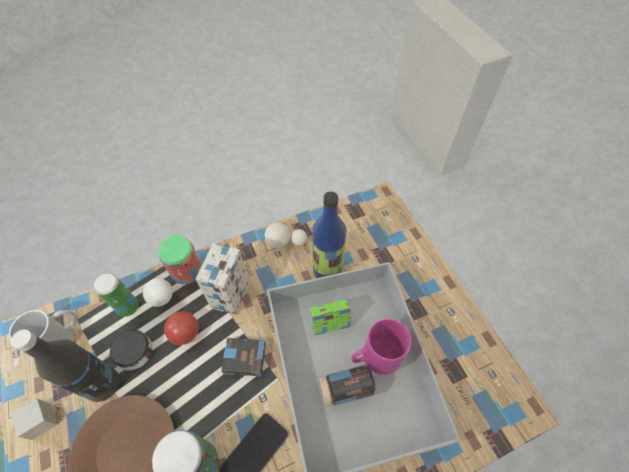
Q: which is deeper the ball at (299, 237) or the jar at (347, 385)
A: The ball
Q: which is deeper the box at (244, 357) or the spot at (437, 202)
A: The spot at (437, 202)
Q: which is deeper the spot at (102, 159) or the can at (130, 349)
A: The spot at (102, 159)
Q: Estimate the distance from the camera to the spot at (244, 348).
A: 93.4 cm
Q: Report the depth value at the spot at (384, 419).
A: 87.5 cm
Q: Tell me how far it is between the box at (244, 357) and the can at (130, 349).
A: 25.3 cm
